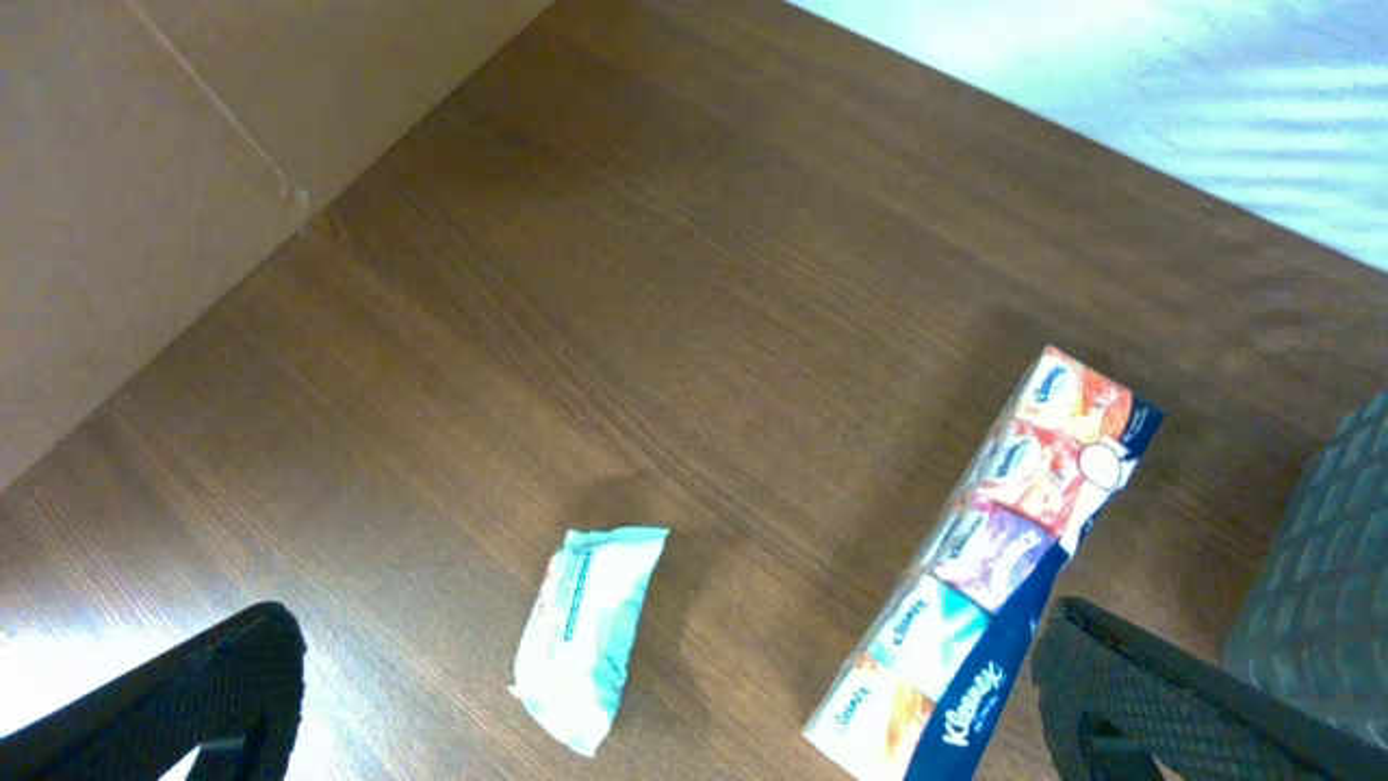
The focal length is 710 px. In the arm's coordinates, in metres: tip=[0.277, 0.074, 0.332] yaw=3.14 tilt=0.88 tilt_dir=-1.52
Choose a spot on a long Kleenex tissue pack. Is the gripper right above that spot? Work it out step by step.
Long Kleenex tissue pack: pixel (903, 719)
Spot straight below the gripper: (729, 695)
Error right in the picture ≈ 0.086 m
Error up in the picture ≈ -0.012 m
Picture right, in the arm's axes = (cos(yaw), sin(yaw)) = (cos(3.14), sin(3.14)) = (-1.000, 0.002)
Picture up, in the arm's axes = (-sin(yaw), cos(yaw)) = (-0.002, -1.000)
Move = error right · picture right + error up · picture up = 0.086 · (-1.000, 0.002) + (-0.012) · (-0.002, -1.000) = (-0.086, 0.012) m
New position = tip + move = (0.277, 0.074) + (-0.086, 0.012) = (0.191, 0.086) m
Distance to move = √((-0.086)² + 0.012²) = 0.087 m
Lined up (within 0.02 m)? 0.087 ≥ 0.02, so no
